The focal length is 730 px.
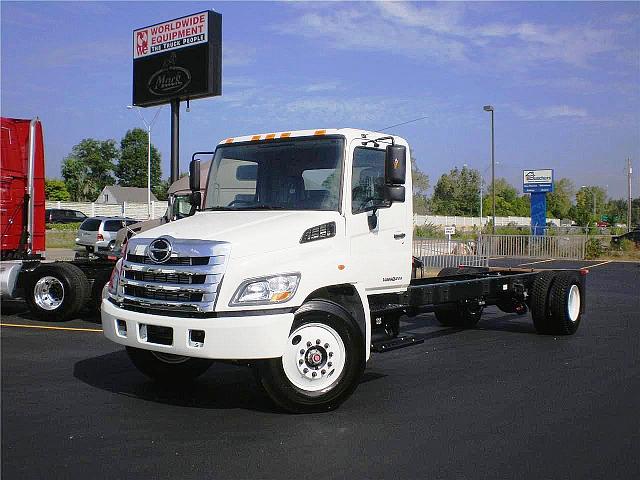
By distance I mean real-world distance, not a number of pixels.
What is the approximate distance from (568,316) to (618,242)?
29282mm

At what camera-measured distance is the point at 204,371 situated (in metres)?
7.89

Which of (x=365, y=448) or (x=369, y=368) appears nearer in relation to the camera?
(x=365, y=448)

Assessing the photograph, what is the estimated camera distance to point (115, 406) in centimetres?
667

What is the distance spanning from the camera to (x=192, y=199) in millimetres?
8055

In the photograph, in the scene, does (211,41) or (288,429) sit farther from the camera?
(211,41)

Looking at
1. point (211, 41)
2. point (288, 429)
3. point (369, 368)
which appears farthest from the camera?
point (211, 41)

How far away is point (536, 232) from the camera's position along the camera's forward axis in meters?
40.8

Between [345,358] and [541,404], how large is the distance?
1.96 metres

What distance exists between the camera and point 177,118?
78.1 ft

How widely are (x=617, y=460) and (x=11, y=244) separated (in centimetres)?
1111

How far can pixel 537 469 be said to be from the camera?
5.00 metres

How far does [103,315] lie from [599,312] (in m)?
11.1

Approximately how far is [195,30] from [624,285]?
15.5 metres

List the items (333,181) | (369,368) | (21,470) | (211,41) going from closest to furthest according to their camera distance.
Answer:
(21,470), (333,181), (369,368), (211,41)

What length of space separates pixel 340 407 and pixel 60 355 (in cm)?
432

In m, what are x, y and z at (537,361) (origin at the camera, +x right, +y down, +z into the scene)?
(2.76, 1.54, 9.20)

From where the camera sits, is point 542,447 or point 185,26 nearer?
point 542,447

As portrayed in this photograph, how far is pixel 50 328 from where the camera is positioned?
11664mm

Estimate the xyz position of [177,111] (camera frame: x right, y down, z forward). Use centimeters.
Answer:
(-469, -423, 2389)

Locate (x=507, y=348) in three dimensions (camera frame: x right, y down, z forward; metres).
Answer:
(2.66, 1.54, 10.30)

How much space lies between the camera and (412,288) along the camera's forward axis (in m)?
8.20

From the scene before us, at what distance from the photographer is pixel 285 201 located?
7.29 metres
